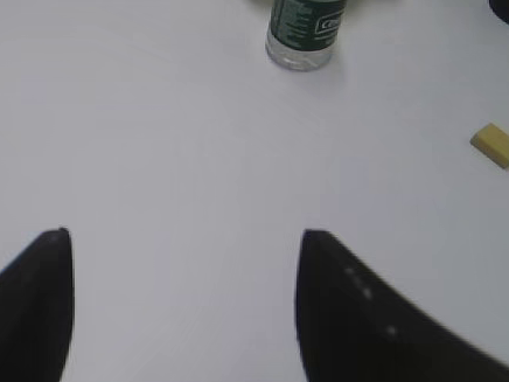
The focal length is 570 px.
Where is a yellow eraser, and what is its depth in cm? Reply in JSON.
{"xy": [490, 140], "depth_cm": 44.5}
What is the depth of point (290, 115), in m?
0.47
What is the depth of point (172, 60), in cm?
50.9
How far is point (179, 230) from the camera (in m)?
0.39
